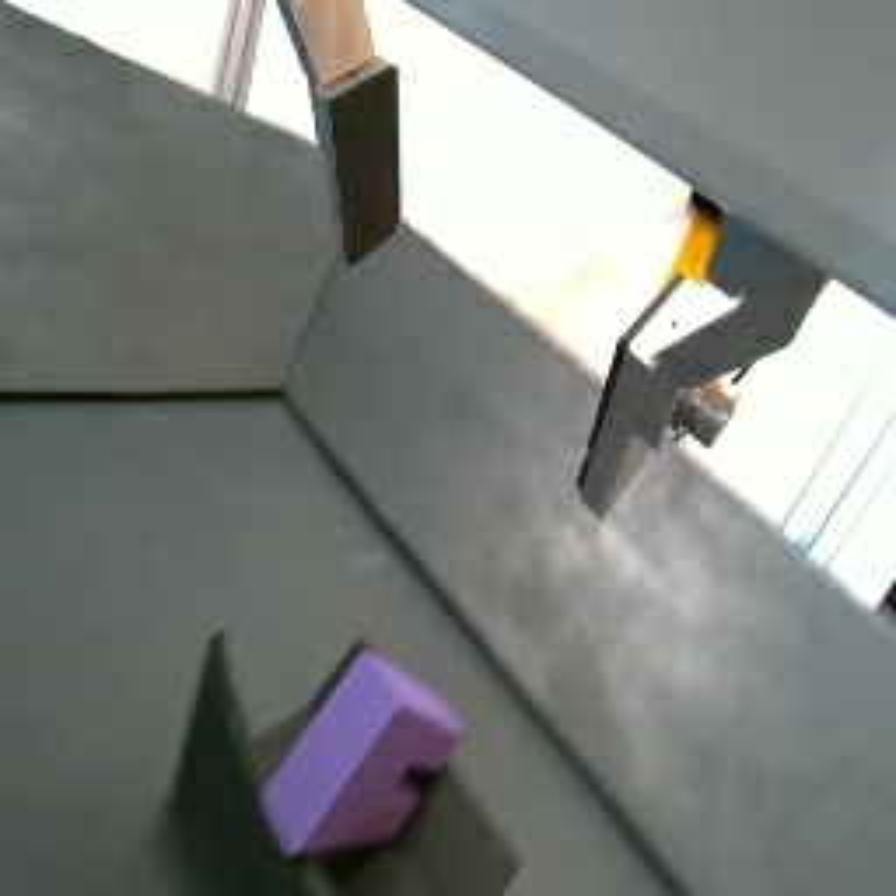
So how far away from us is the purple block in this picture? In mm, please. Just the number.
183
